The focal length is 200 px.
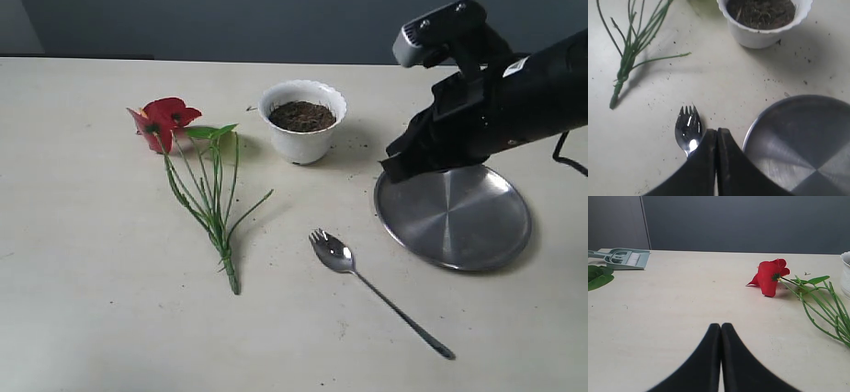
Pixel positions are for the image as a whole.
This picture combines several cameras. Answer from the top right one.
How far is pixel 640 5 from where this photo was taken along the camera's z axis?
377mm

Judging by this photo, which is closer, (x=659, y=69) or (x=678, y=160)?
(x=678, y=160)

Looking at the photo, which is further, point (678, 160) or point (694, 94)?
point (694, 94)

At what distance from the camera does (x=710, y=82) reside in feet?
1.033

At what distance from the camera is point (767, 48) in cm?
33.3

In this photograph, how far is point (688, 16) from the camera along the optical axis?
0.364 m

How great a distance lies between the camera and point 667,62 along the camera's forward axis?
1.089 feet

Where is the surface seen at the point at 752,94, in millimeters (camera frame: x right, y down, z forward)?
(51, 7, 305)

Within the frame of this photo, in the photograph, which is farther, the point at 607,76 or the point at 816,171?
the point at 607,76

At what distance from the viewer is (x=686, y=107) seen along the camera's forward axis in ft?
0.969

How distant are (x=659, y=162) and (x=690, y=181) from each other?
23.2cm

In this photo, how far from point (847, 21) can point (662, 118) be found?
343 millimetres

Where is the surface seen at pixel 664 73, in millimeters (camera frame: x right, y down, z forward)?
(-86, -26, 325)

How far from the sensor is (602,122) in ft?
0.984

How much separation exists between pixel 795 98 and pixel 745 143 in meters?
0.095

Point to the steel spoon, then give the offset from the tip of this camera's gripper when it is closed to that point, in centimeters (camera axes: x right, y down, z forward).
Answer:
[689,131], offset (-4.0, 2.6, 15.9)

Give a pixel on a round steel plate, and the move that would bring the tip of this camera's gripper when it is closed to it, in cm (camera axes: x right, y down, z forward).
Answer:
(801, 143), offset (11.3, 4.1, 15.5)

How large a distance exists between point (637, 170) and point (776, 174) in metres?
0.184

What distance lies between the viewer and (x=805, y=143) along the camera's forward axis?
0.275 meters

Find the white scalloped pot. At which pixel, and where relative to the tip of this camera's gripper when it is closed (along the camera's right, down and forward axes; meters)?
(764, 32), offset (0.058, -0.102, 0.129)
